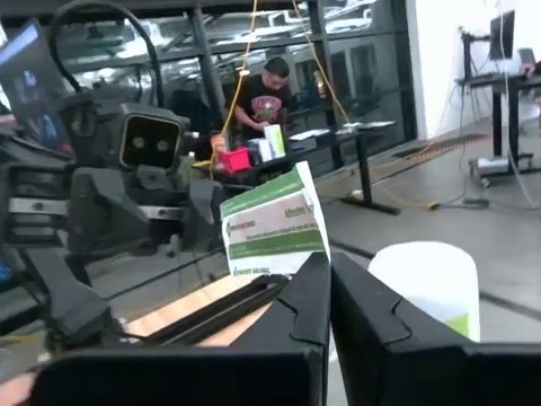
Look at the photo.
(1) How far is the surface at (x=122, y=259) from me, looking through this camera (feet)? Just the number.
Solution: 11.3
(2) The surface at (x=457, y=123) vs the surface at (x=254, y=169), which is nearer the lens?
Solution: surface at (x=254, y=169)
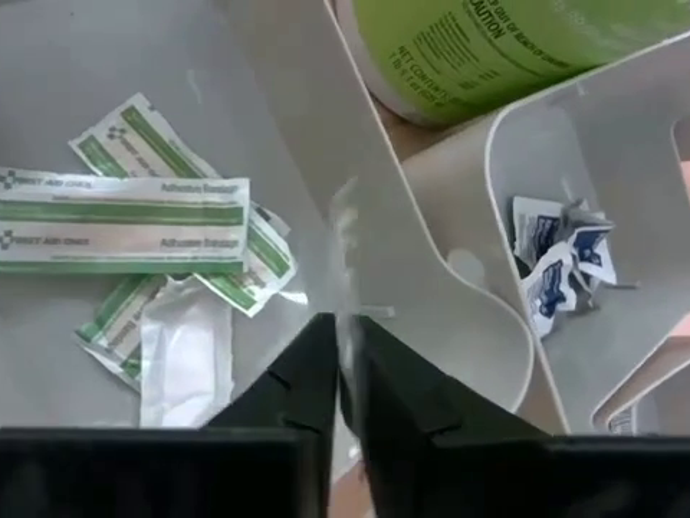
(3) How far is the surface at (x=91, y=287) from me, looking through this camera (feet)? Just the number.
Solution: 0.5
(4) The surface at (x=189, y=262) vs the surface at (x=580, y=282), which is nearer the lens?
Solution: surface at (x=189, y=262)
